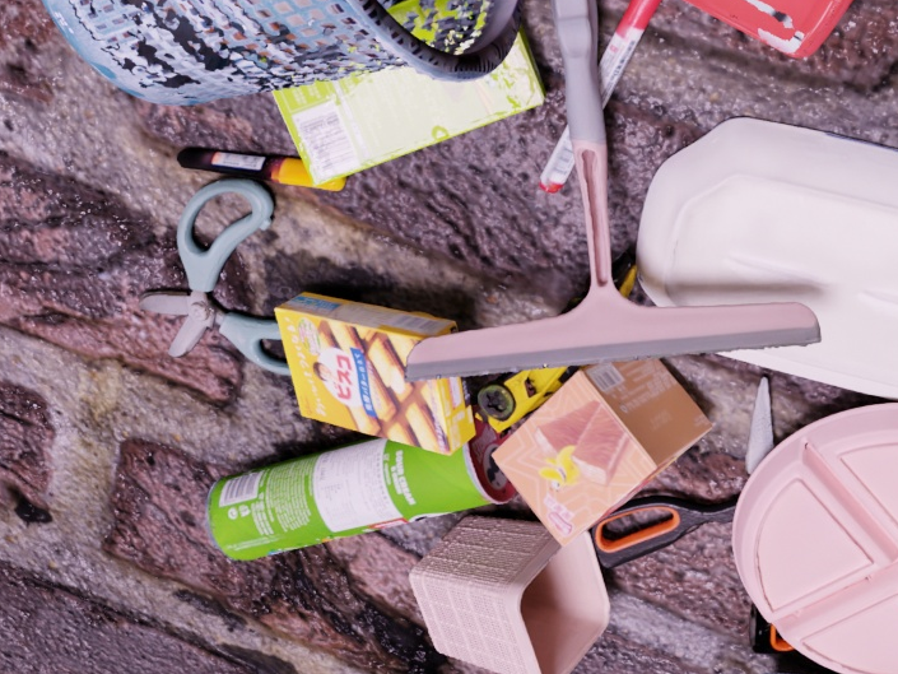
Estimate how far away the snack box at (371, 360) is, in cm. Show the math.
Edge pixels: (276, 307), (474, 435)
Actual span across the line of sight ≈ 15.9 cm
Span in the image = √((474 − 276)² + (435 − 307)²) = 236 px
Focal length ≈ 1170 px
Distance from the camera = focal length × actual span / span in the image = 1170 × 15.9 / 236 = 78.8 cm
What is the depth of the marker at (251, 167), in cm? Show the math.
Edge pixels: (178, 153), (347, 180)
Actual span across the line of sight ≈ 11.5 cm
Span in the image = √((347 − 178)² + (180 − 153)²) = 171 px
Distance from the camera = focal length × actual span / span in the image = 1170 × 11.5 / 171 = 78.7 cm
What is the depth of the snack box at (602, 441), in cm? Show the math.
Edge pixels: (524, 500), (674, 375)
Actual span across the line of sight ≈ 12.7 cm
Span in the image = √((674 − 524)² + (500 − 375)²) = 195 px
Distance from the camera = focal length × actual span / span in the image = 1170 × 12.7 / 195 = 76.2 cm
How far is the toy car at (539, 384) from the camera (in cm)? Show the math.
Edge pixels: (479, 419), (637, 270)
Actual span across the line of sight ≈ 14.1 cm
Span in the image = √((637 − 479)² + (419 − 270)²) = 217 px
Distance from the camera = focal length × actual span / span in the image = 1170 × 14.1 / 217 = 76.0 cm
